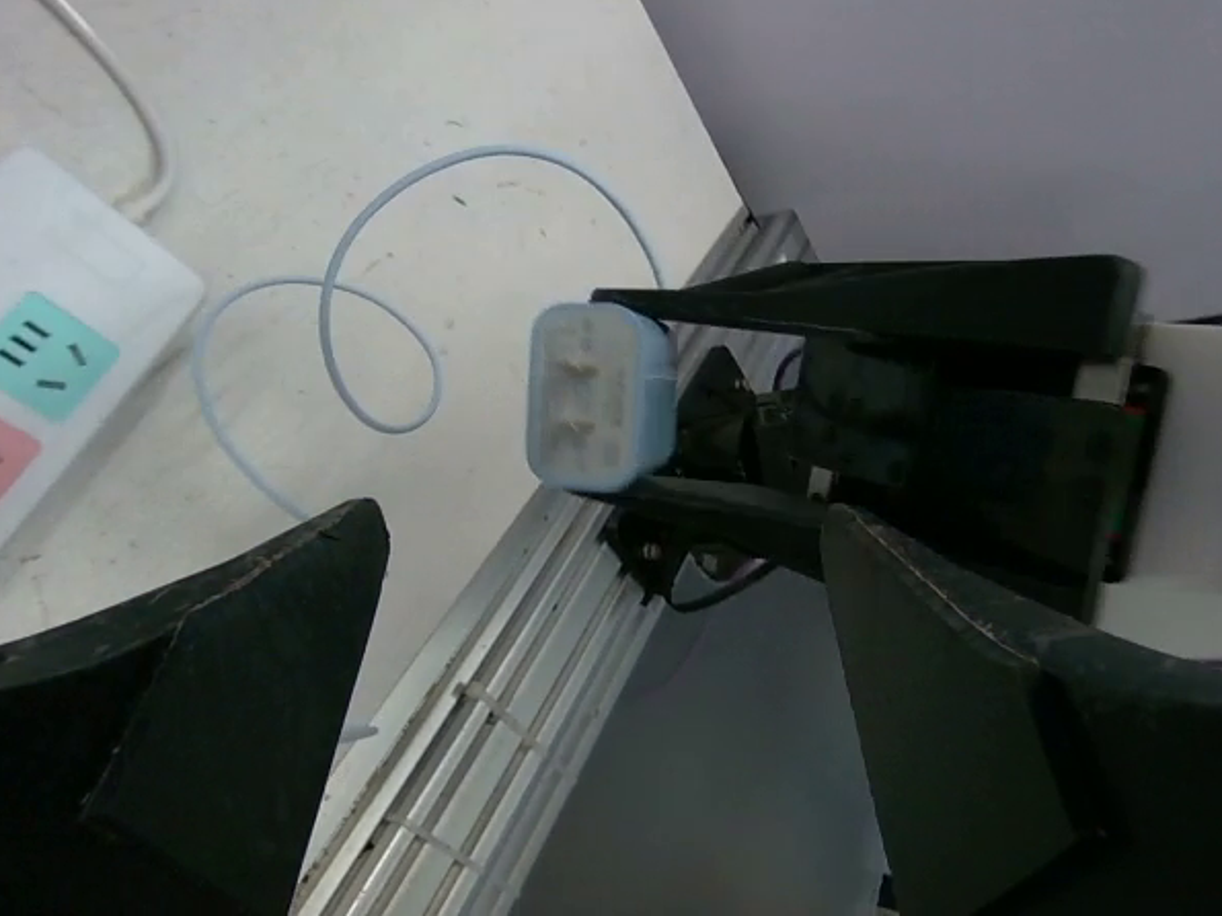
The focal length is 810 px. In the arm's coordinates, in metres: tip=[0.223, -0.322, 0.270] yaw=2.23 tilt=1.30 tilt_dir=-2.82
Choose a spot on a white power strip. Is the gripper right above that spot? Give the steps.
White power strip: pixel (91, 298)
Going straight down, the gripper lands at: (118, 579)
Error right in the picture ≈ -0.036 m
Error up in the picture ≈ 0.095 m
Picture right, in the arm's axes = (cos(yaw), sin(yaw)) = (cos(2.23), sin(2.23)) = (-0.612, 0.790)
Picture up, in the arm's axes = (-sin(yaw), cos(yaw)) = (-0.790, -0.612)
Move = error right × picture right + error up × picture up = -0.036 × (-0.612, 0.790) + 0.095 × (-0.790, -0.612) = (-0.053, -0.087) m
Goal = tip + move = (0.223, -0.322) + (-0.053, -0.087) = (0.170, -0.409) m
Length of the move = √((-0.053)² + (-0.087)²) = 0.102 m
Lined up (within 0.02 m)? 0.102 ≥ 0.02, so no
